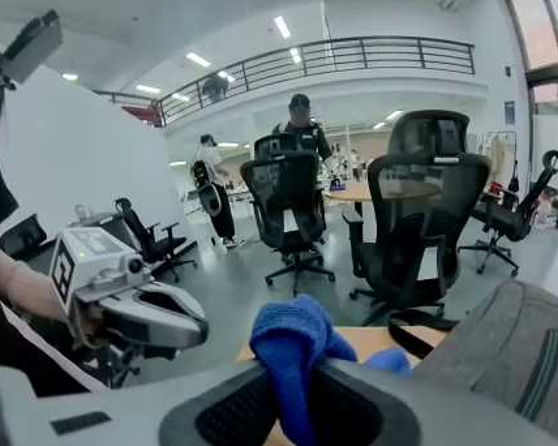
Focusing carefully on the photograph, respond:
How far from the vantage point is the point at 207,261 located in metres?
2.700

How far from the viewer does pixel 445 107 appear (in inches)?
131.58

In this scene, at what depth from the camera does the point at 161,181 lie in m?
3.009

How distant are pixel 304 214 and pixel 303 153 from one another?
1.429 feet

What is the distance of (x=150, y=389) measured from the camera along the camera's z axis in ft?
0.161

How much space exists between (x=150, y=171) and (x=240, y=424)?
3.500 m

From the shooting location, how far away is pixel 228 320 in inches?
56.42

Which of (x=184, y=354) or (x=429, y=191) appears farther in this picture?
(x=184, y=354)

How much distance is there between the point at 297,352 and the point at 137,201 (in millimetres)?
3083

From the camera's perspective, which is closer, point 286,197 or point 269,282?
point 286,197

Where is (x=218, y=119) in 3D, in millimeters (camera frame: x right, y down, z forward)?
(-1481, -2575, 4645)

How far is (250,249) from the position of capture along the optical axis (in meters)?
2.786

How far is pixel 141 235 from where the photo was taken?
210.7 cm

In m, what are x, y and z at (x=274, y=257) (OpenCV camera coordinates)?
(-0.058, 0.422, 2.395)

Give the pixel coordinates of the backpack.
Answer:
(548, 376)

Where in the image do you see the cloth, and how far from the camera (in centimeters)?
[292, 351], 8.5 centimeters

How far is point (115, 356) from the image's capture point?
5.48 inches

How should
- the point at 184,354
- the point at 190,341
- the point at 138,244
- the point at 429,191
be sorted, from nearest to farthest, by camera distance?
the point at 190,341
the point at 429,191
the point at 184,354
the point at 138,244

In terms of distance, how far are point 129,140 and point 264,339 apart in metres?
3.407
